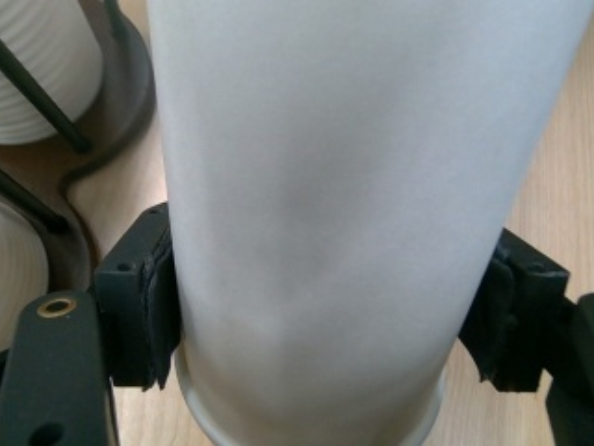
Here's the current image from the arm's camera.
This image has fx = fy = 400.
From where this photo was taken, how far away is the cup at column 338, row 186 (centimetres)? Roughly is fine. roughly 5 cm
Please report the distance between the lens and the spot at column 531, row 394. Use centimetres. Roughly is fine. roughly 18 cm
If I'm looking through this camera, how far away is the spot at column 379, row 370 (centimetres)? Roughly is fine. roughly 7 cm
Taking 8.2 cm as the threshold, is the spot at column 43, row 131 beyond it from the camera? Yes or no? yes
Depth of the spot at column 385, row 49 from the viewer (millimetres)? roughly 41 mm
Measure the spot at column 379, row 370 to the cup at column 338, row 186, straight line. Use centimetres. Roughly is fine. roughly 4 cm
